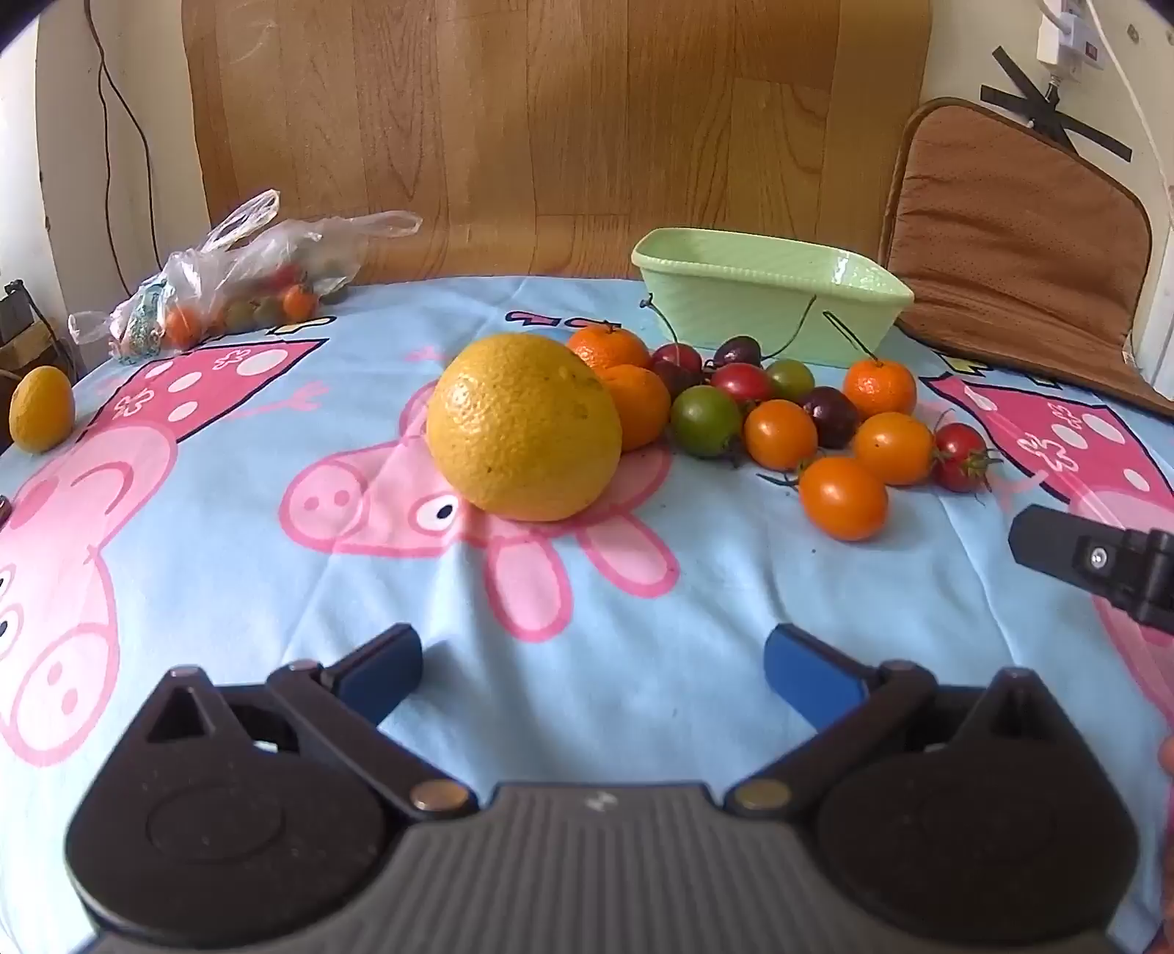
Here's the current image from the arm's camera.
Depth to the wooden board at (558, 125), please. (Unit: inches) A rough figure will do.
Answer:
16 in
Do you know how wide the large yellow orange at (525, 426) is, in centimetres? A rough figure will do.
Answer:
7 cm
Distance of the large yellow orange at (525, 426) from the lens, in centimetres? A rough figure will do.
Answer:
16 cm
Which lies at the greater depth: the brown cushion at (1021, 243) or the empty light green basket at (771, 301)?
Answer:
the brown cushion
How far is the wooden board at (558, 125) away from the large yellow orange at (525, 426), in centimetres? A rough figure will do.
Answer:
40 cm
